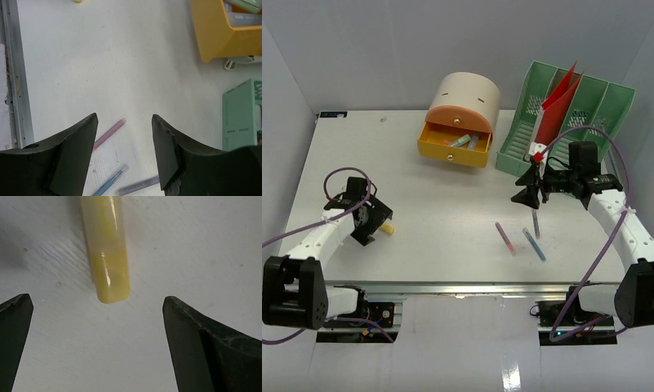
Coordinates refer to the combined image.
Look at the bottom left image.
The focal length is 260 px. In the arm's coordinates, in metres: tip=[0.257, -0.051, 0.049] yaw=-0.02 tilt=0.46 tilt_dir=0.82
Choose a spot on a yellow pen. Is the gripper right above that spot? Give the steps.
Yellow pen: pixel (101, 210)
Spot straight below the gripper: (83, 272)
Gap right in the picture ≈ 0.009 m
Gap up in the picture ≈ 0.047 m
Picture right, in the arm's axes = (cos(yaw), sin(yaw)) = (cos(-0.02), sin(-0.02)) = (1.000, -0.020)
Picture up, in the arm's axes = (-sin(yaw), cos(yaw)) = (0.020, 1.000)
Move = gap right · picture right + gap up · picture up = 0.009 · (1.000, -0.020) + 0.047 · (0.020, 1.000) = (0.010, 0.047) m
Target = tip + move = (0.257, -0.051) + (0.010, 0.047) = (0.267, -0.004) m
Distance to move = √(0.010² + 0.047²) = 0.048 m
Lined up (within 0.02 m)? 0.048 ≥ 0.02, so no
